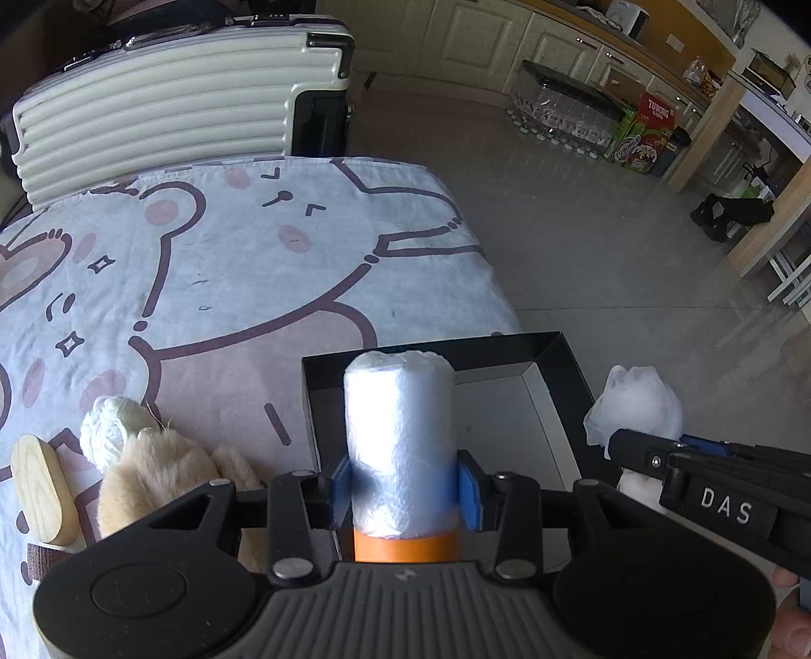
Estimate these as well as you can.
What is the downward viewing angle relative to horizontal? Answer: 53 deg
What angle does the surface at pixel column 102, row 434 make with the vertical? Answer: 68 deg
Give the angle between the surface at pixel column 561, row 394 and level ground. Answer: 90 deg
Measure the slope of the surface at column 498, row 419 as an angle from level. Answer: 3 deg
